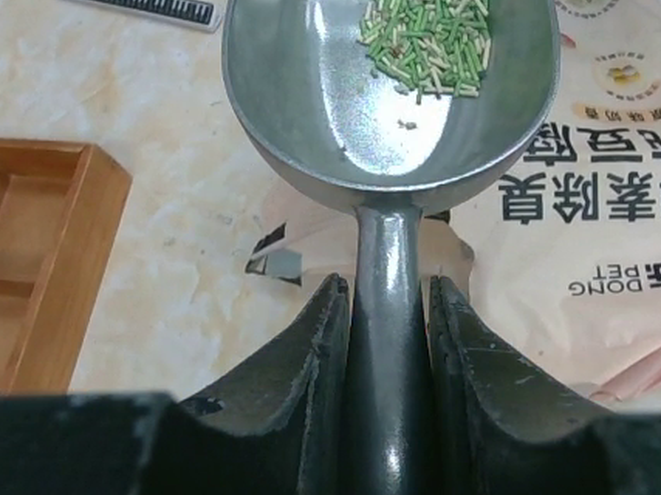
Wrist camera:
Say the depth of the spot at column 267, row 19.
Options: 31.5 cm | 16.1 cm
16.1 cm
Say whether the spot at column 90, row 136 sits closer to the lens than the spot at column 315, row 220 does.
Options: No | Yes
No
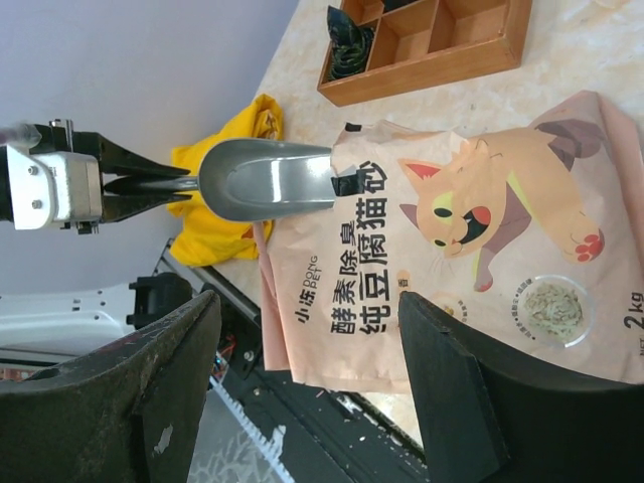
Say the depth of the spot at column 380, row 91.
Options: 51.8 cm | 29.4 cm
51.8 cm
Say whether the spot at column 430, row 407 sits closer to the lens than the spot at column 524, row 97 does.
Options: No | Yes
Yes
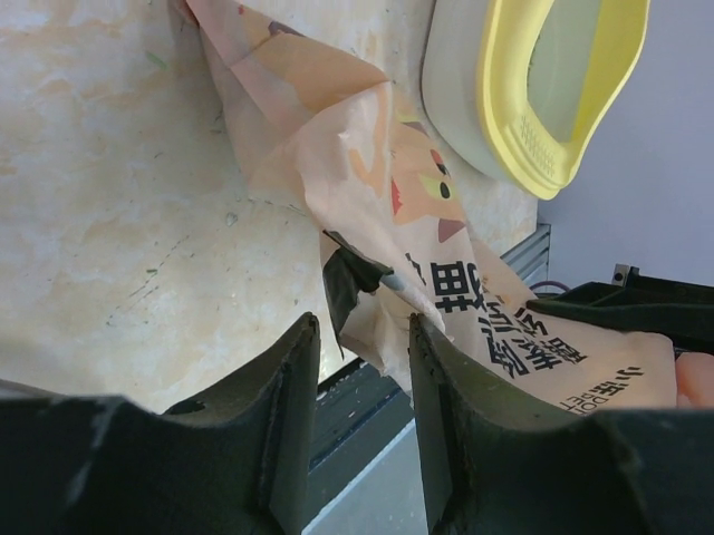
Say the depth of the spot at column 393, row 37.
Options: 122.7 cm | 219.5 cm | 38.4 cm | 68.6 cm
38.4 cm
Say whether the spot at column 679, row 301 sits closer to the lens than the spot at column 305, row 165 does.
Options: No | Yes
No
